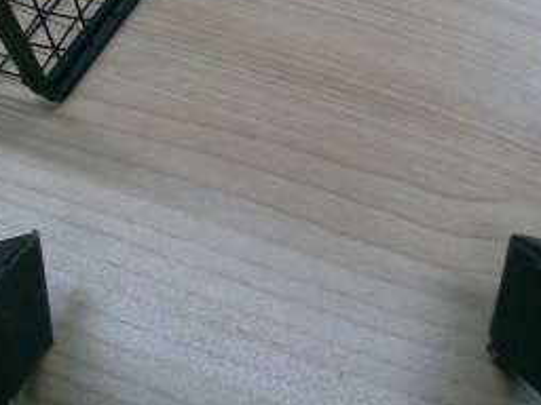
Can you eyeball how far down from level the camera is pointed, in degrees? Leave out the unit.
61
